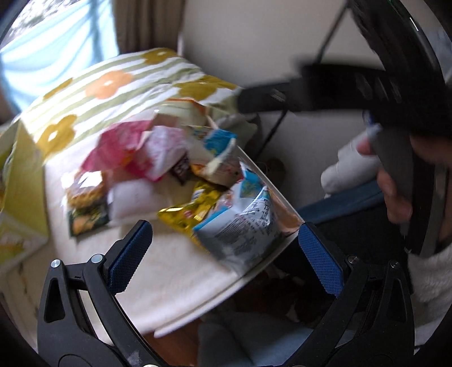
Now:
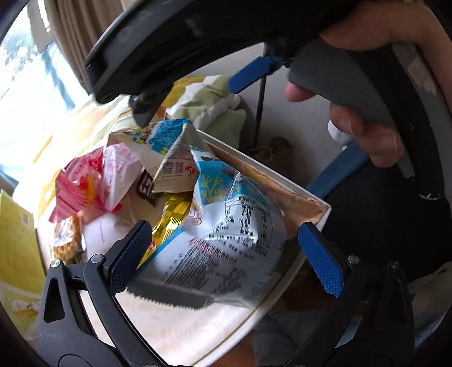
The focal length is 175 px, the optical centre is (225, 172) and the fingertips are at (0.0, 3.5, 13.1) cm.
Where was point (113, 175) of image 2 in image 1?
[161, 151]
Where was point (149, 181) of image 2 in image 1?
[185, 165]
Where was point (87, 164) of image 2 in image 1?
[136, 133]
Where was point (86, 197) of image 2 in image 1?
[125, 159]
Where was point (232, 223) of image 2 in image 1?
[257, 212]
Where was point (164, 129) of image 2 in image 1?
[217, 136]
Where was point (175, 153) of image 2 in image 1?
[227, 158]
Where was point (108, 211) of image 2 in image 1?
[147, 179]
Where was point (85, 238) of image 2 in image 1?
[115, 193]
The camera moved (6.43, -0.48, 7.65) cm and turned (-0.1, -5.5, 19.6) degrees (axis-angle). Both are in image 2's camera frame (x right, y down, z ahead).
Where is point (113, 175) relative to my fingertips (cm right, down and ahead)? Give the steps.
Match in image 1: (161, 151)
Lens distortion: too large to triangulate
Depth by eye ≈ 18.8 cm
Right of the camera ≈ -14.3 cm
Down from the camera ≈ 0.4 cm
From the fingertips = (right, down, depth) − fingertips = (-14.3, 0.4, 18.8) − (0.0, 3.5, 13.1) = (-14.3, -3.1, 5.7) cm
Between the fingers? no
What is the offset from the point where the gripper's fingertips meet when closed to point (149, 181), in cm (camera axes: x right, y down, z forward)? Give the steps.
Match in image 1: (185, 165)
Lens distortion: too large to triangulate
Depth by eye ≈ 23.3 cm
Right of the camera ≈ -10.9 cm
Down from the camera ≈ 1.3 cm
From the fingertips = (right, down, depth) − fingertips = (-10.9, 1.3, 23.3) − (0.0, 3.5, 13.1) = (-10.9, -2.2, 10.2) cm
Between the fingers? no
